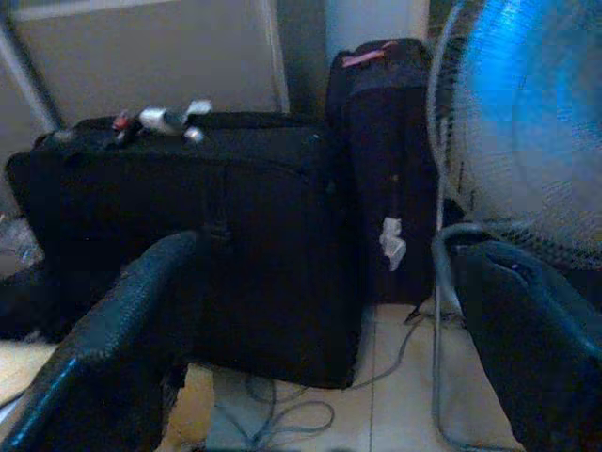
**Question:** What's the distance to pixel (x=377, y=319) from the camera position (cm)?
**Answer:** roughly 108.2 cm

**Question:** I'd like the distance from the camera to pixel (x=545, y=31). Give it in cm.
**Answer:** roughly 39.9 cm

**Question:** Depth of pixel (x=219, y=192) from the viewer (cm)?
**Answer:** roughly 64.5 cm

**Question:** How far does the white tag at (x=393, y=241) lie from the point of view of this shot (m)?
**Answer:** roughly 0.881 m

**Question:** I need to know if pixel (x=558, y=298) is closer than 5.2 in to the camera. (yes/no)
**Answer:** yes

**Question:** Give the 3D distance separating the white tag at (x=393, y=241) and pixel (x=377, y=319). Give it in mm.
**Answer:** roughly 305 mm

